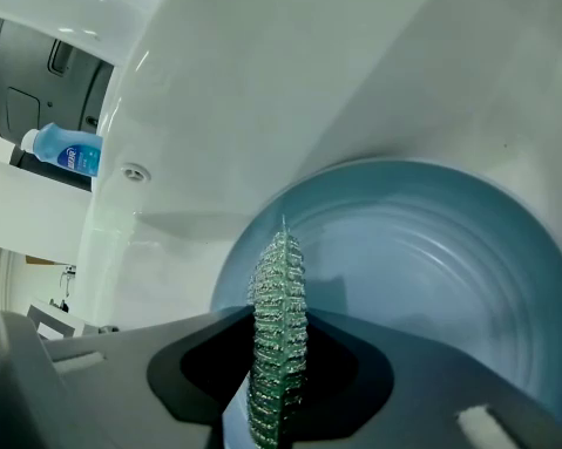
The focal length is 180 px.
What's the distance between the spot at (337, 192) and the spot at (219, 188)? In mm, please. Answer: approx 90 millimeters
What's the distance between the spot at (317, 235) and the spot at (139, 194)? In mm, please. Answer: approx 171 millimeters
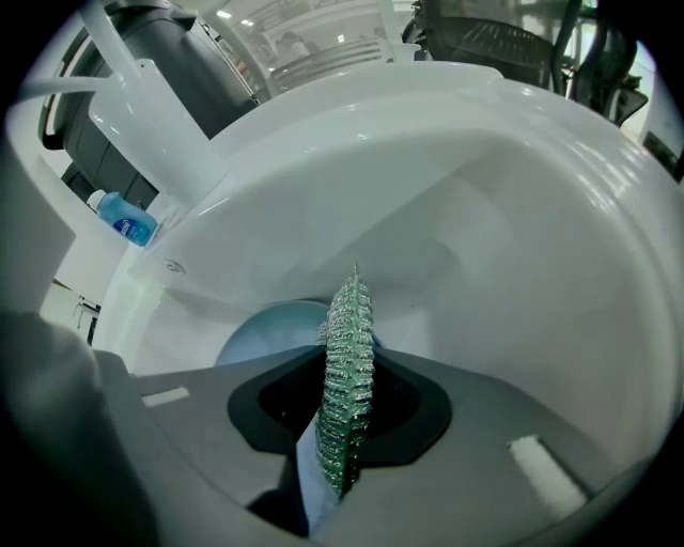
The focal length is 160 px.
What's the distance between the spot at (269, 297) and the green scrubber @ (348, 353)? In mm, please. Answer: approx 121 millimeters
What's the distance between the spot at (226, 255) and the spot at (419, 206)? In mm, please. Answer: approx 141 millimeters
